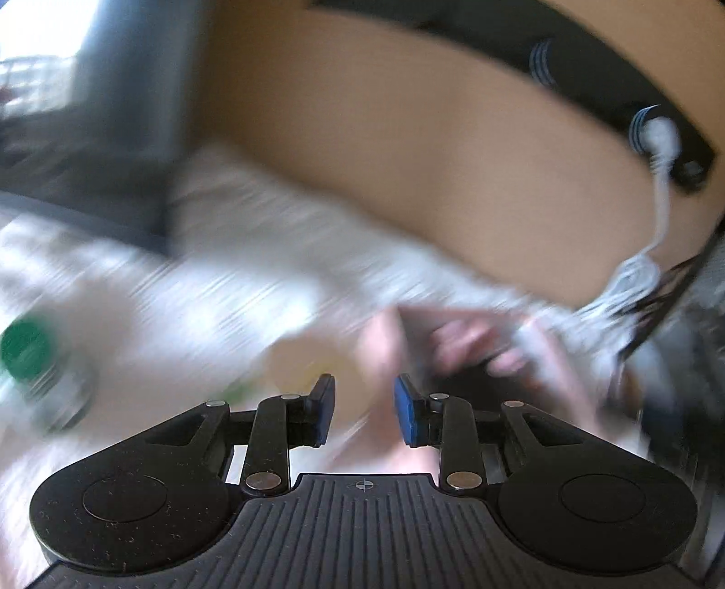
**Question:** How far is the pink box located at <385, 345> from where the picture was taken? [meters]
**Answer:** 0.284 m

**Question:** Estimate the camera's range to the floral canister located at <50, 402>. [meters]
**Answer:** I can't tell, because I don't see any floral canister.

